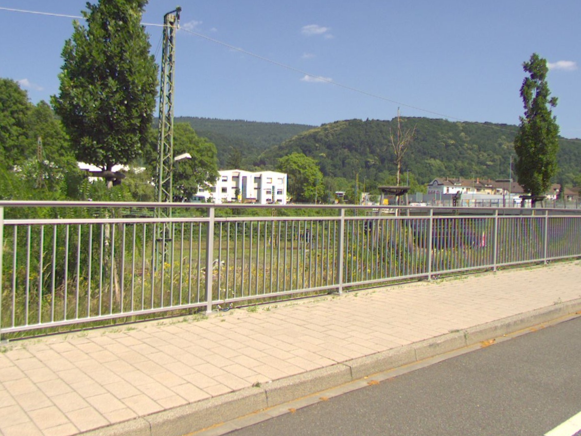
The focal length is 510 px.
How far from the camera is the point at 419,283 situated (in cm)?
907

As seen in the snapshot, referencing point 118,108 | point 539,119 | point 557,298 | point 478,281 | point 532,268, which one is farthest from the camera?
point 539,119

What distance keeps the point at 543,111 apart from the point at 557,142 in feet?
3.30

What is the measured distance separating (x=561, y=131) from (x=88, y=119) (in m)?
14.8

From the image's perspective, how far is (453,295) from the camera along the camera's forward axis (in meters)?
8.16

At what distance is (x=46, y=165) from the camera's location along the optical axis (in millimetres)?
7417

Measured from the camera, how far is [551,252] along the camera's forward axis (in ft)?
43.0

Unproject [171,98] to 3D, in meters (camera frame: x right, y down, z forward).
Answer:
(-5.32, -5.12, 22.19)

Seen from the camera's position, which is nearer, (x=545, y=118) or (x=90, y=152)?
(x=90, y=152)

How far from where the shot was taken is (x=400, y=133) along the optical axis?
12149mm

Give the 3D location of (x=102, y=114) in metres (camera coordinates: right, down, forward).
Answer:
(-2.74, -1.45, 7.11)

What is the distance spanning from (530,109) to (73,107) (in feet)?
47.8

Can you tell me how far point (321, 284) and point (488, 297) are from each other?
2473 mm

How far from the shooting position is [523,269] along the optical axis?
11.5 m

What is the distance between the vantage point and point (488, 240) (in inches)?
433

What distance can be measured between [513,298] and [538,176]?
984 cm

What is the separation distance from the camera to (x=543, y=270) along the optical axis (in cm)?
1151

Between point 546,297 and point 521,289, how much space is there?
0.56 meters

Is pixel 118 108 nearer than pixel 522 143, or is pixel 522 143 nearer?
pixel 118 108

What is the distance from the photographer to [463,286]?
895cm

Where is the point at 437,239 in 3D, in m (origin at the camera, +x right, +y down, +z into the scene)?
(2.61, 0.37, 9.78)

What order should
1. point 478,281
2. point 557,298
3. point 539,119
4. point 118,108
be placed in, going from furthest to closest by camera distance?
point 539,119 → point 478,281 → point 557,298 → point 118,108

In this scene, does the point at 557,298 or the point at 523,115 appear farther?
the point at 523,115
